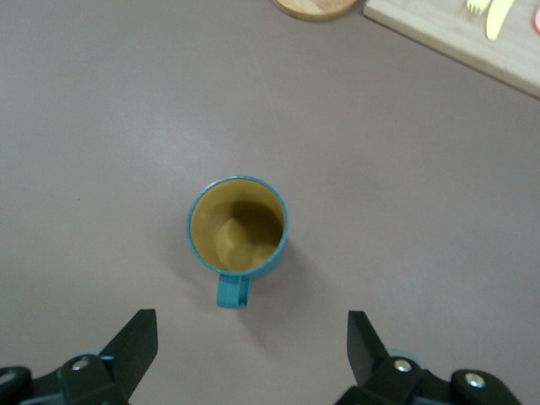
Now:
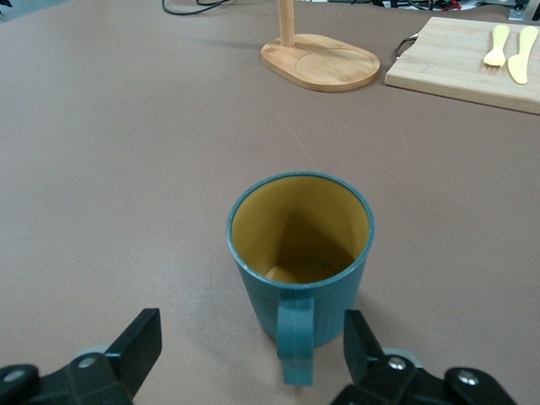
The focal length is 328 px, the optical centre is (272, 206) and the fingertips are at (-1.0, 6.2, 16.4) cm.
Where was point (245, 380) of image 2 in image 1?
[205, 298]
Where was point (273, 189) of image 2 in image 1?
[222, 185]
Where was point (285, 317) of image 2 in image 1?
[222, 288]
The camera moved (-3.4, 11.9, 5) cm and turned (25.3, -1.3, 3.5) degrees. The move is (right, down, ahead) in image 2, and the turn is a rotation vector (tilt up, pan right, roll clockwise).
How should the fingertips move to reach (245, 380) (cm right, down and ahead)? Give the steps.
Match in image 1: (205, 298)
Lens distortion: small
With the camera's turn undone = (205, 298) rotated by (-25.3, 1.3, -3.5) degrees = (208, 495)
Disparity in y = 495 - 380 = 115 px
Pixels from centre = 495 - 206 = 289 px
Depth = (focal length × move down - pixels from centre × move ahead) / disparity = (328 × 11.9 - 289 × 5) / 115 = (3903.2 - 1445) / 115 = 2458.2 / 115 = 21.4 cm
Right of the camera ≈ -1.8 cm
Down from the camera ≈ 11.5 cm
From the fingertips = (right, down, depth) - fingertips = (-1.8, 11.5, 21.4) - (-1.0, 6.2, 16.4) = (-0.8, 5.3, 5.0) cm
Would closing now pinch that exact spot? no
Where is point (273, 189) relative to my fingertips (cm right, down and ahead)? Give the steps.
Match in image 1: (222, 185)
Lens distortion: small
With the camera's turn undone = (222, 185) rotated by (-25.3, 1.3, -3.5) degrees = (230, 339)
Disparity in y = 339 - 189 = 150 px
Pixels from centre = 339 - 206 = 133 px
Depth = (focal length × move down - pixels from centre × move ahead) / disparity = (328 × 11.9 - 133 × 5) / 150 = (3903.2 - 665) / 150 = 3238.2 / 150 = 21.6 cm
Right of the camera = (x - centre x) × depth / focal length = (273 - 272) × 21.6 / 328 = 0.1 cm
Down from the camera = (y - centre y) × depth / focal length = (189 - 206) × 21.6 / 328 = -1.1 cm
From the fingertips = (right, down, depth) - fingertips = (0.1, -1.1, 21.6) - (-1.0, 6.2, 16.4) = (1.1, -7.3, 5.2) cm
Would closing now pinch that exact spot? no
